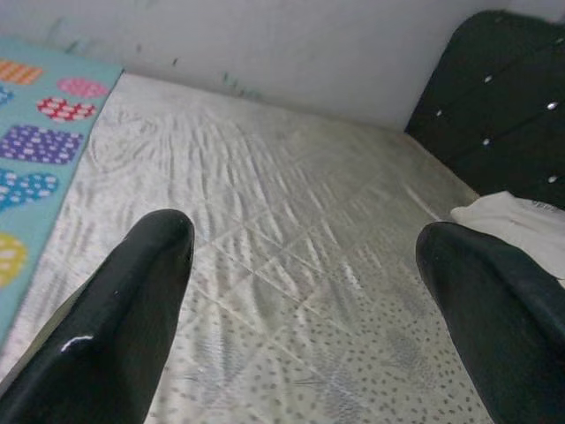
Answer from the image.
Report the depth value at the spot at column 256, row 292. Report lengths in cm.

approx. 57.4 centimetres

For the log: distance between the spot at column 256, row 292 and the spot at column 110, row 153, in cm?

approx. 46.1 centimetres

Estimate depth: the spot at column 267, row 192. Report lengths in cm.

approx. 83.8 centimetres

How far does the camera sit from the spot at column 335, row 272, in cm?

approx. 67.5 centimetres

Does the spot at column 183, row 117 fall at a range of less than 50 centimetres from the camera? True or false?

false

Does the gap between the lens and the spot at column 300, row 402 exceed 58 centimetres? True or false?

false

